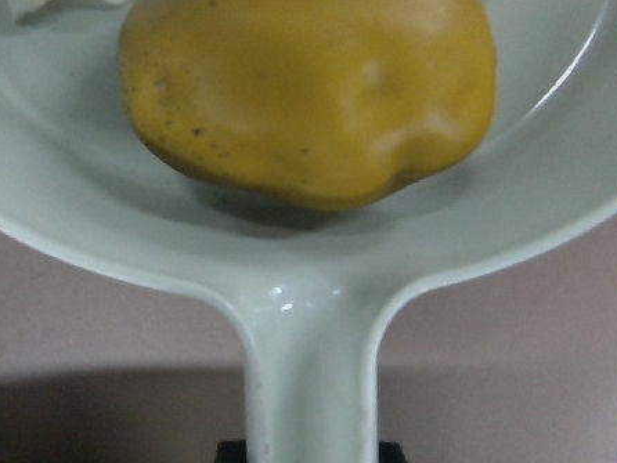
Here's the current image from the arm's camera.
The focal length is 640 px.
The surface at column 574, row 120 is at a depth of 0.188 m.
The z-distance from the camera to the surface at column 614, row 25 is 0.192 m.
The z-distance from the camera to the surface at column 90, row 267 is 0.145 m.
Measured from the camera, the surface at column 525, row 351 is 0.232 m away.
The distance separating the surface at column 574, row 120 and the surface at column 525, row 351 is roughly 0.086 m.
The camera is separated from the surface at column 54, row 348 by 0.214 m.
